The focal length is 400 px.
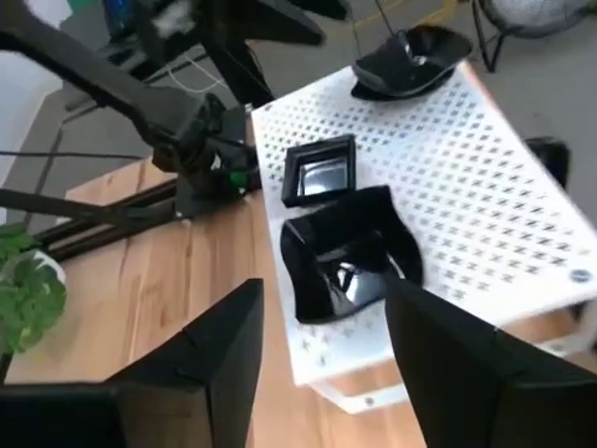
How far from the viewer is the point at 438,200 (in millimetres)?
318

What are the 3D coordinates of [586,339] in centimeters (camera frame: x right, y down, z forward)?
(23.7, 9.5, 33.3)

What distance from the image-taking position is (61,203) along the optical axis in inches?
23.45

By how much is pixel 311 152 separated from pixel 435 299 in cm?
28.6

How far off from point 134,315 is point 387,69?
0.45 meters

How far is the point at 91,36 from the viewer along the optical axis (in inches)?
40.25

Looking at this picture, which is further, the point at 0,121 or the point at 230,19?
the point at 0,121

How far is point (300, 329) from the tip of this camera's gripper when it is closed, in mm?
199

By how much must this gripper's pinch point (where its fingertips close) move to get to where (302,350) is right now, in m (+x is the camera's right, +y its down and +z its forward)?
(-0.006, 0.072, 0.180)

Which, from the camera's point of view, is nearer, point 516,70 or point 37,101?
point 516,70

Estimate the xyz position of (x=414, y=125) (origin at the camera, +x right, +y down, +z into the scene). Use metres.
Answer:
(0.107, -0.091, 0.373)

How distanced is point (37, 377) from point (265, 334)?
0.36 metres

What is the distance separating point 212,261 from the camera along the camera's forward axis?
1.839 feet

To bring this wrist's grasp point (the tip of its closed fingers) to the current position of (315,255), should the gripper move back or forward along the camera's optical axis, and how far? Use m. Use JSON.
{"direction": "forward", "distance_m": 0.193}

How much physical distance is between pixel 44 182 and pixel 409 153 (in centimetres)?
297.5

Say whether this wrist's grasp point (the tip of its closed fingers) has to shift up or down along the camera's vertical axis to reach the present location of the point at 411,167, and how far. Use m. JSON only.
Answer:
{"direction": "up", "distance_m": 0.067}

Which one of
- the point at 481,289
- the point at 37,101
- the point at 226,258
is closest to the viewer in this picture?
the point at 481,289

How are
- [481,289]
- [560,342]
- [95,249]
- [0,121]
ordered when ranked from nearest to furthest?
[481,289] < [560,342] < [95,249] < [0,121]

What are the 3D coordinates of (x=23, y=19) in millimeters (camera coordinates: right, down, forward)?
(-319, -237, 457)

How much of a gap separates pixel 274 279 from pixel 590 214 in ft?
3.89

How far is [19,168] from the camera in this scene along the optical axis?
300.8 centimetres

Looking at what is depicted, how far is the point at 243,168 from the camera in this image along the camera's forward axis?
0.60 metres

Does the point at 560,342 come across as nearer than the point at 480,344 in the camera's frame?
No

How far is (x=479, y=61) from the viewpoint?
5.825 feet

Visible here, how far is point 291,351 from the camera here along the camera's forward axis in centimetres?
29.2

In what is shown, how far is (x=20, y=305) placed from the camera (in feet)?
1.80

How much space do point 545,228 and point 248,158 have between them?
43.0 cm
